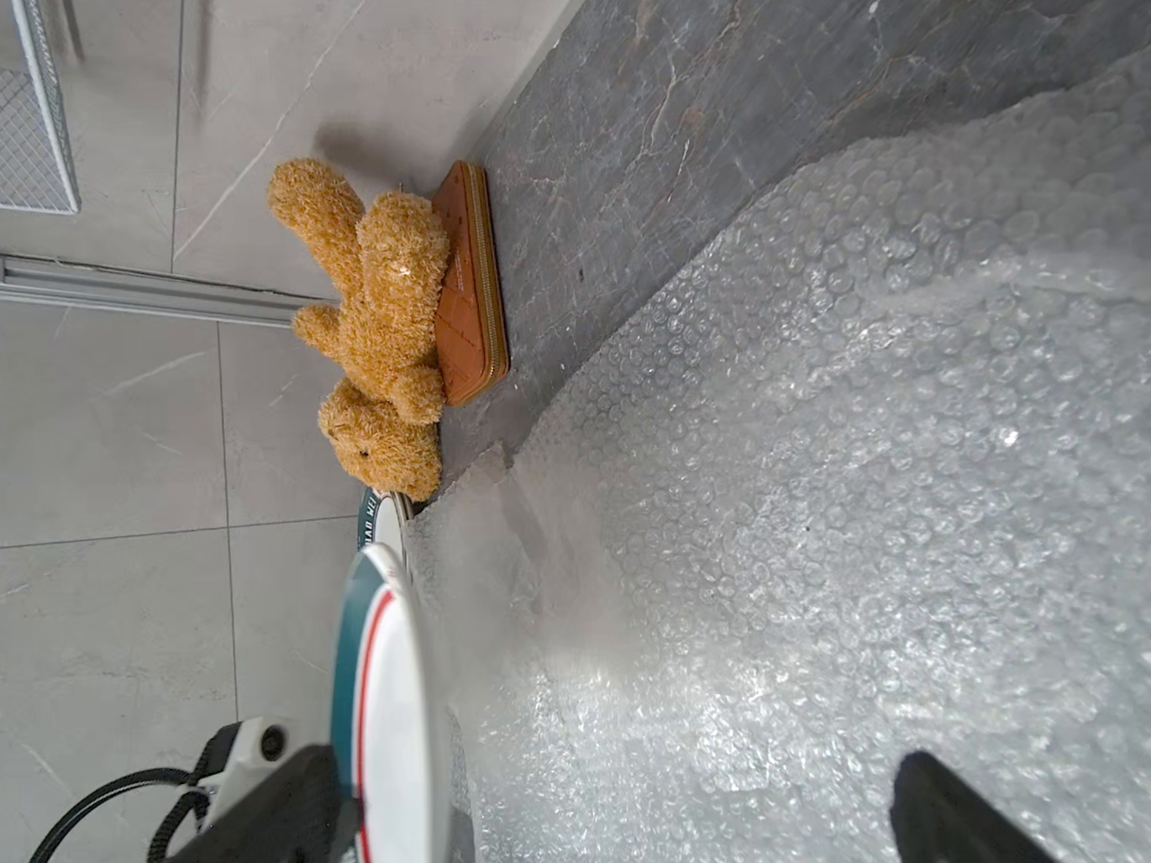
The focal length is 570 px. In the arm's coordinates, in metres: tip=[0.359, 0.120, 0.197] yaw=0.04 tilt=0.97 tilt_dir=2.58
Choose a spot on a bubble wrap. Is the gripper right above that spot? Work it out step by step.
Bubble wrap: at (929, 492)
Where the gripper would land: (1004, 609)
Gap right in the picture ≈ -0.025 m
Gap up in the picture ≈ 0.040 m
Picture right, in the arm's axes = (cos(yaw), sin(yaw)) = (cos(0.04), sin(0.04)) = (0.999, 0.040)
Picture up, in the arm's axes = (-sin(yaw), cos(yaw)) = (-0.040, 0.999)
Move = gap right * picture right + gap up * picture up = -0.025 * (0.999, 0.040) + 0.040 * (-0.040, 0.999) = (-0.027, 0.039) m
New position = tip + move = (0.359, 0.120) + (-0.027, 0.039) = (0.332, 0.159) m
Length of the move = sqrt((-0.027)^2 + 0.039^2) = 0.047 m
Lined up (within 0.02 m)? 0.047 >= 0.02, so no
